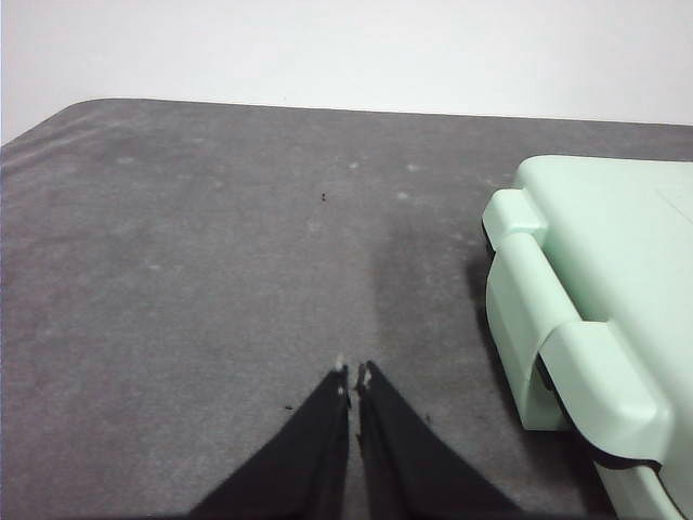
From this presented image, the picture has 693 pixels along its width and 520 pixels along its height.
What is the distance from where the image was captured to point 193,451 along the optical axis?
23.0 centimetres

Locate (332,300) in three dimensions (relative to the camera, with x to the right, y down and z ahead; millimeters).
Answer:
(-15, 27, 328)

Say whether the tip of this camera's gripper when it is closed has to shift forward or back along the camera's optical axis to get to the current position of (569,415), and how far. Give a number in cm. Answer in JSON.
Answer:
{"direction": "forward", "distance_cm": 6.0}

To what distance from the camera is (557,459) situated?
235 millimetres

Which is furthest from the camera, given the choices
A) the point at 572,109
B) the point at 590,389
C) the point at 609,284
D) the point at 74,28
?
the point at 572,109

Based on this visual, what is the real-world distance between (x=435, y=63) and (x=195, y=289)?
0.478 m

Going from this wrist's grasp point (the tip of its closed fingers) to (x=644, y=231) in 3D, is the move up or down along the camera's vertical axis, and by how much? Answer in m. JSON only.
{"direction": "up", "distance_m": 0.044}

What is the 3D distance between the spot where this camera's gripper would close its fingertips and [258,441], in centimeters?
13.5

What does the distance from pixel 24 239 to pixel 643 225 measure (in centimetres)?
41.1

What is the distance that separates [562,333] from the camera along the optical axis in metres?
0.200

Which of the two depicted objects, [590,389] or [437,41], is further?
[437,41]

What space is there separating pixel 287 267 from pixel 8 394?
0.584ft

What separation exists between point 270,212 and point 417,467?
1.198 feet

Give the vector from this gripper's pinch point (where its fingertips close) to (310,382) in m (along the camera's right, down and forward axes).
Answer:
(-0.025, 0.037, 0.144)

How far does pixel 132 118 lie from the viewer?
0.612m

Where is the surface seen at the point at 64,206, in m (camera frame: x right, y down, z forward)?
(-0.243, -0.045, 0.414)

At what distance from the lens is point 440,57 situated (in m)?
0.648

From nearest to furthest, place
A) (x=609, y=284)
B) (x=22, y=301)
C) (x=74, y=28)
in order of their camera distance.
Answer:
(x=609, y=284)
(x=22, y=301)
(x=74, y=28)

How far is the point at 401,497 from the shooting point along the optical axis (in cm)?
7.1

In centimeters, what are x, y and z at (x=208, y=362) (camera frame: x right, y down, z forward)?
(-8.2, 5.7, 27.6)

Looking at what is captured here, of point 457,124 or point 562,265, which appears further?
point 457,124

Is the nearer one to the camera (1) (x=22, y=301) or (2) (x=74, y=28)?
(1) (x=22, y=301)

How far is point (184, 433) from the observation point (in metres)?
0.238

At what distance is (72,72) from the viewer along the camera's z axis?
0.651m

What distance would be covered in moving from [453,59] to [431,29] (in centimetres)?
4.7

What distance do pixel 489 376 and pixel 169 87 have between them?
23.15 inches

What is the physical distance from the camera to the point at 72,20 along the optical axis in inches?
24.27
